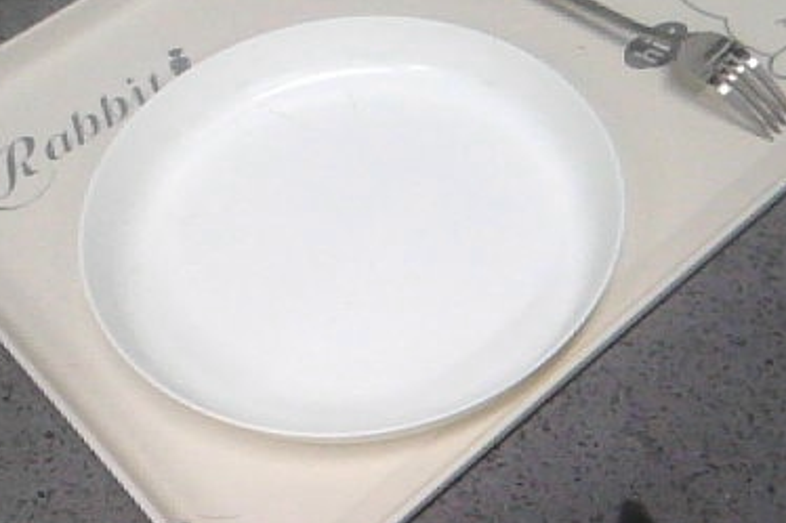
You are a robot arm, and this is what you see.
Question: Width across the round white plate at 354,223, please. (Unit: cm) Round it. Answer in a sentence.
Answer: From the image, the width of the round white plate at 354,223 is estimated at 18 cm.

